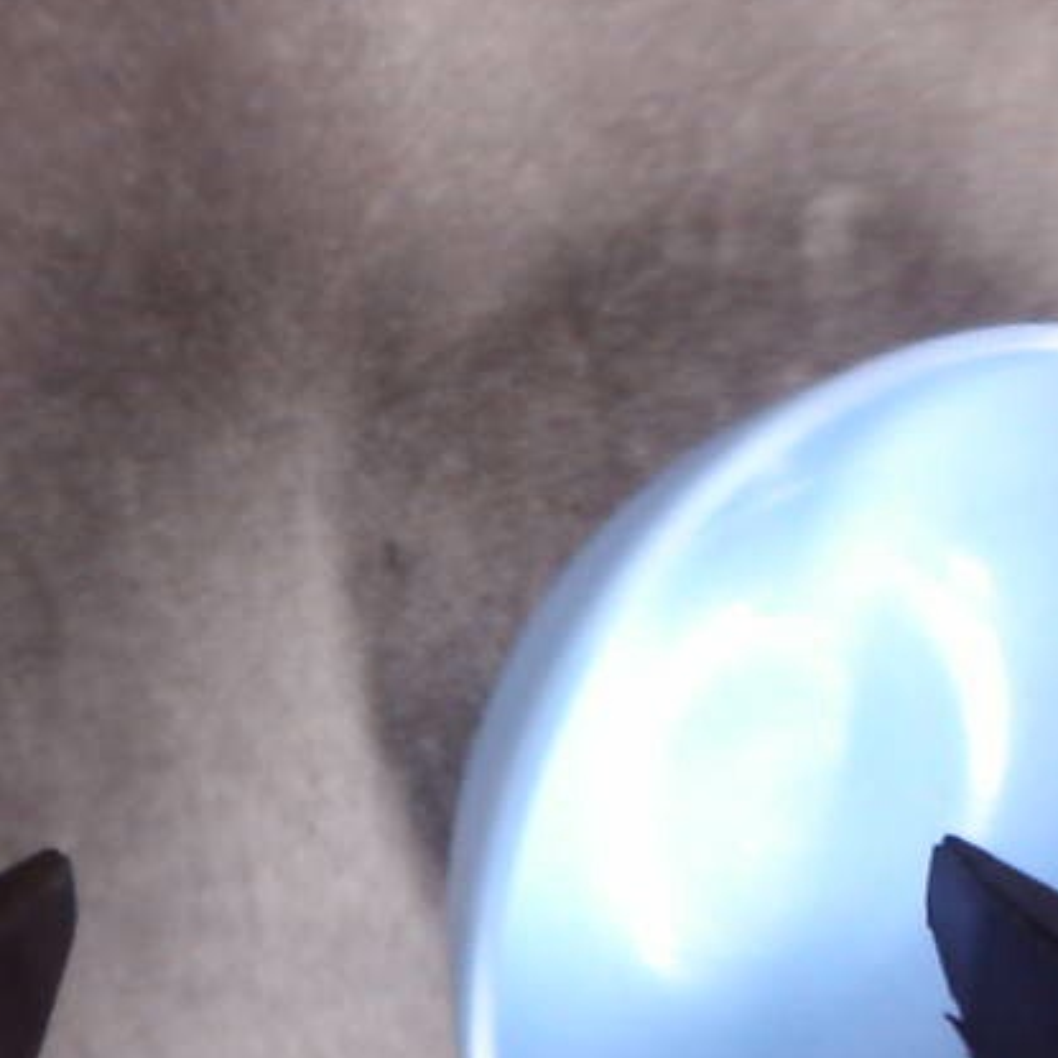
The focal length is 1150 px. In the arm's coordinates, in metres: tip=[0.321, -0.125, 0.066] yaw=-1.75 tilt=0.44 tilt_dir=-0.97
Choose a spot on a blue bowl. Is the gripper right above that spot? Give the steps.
Blue bowl: pixel (977, 595)
Spot straight below the gripper: (415, 788)
Gap right in the picture ≈ 0.089 m
Gap up in the picture ≈ 0.026 m
Picture right, in the arm's axes = (cos(yaw), sin(yaw)) = (cos(-1.75), sin(-1.75)) = (-0.178, -0.984)
Picture up, in the arm's axes = (-sin(yaw), cos(yaw)) = (0.984, -0.178)
Move = gap right × picture right + gap up × picture up = 0.089 × (-0.178, -0.984) + 0.026 × (0.984, -0.178) = (0.010, -0.092) m
New position = tip + move = (0.321, -0.125) + (0.010, -0.092) = (0.331, -0.217) m
Distance to move = √(0.010² + (-0.092)²) = 0.093 m
Lined up (within 0.02 m)? 0.093 ≥ 0.02, so no
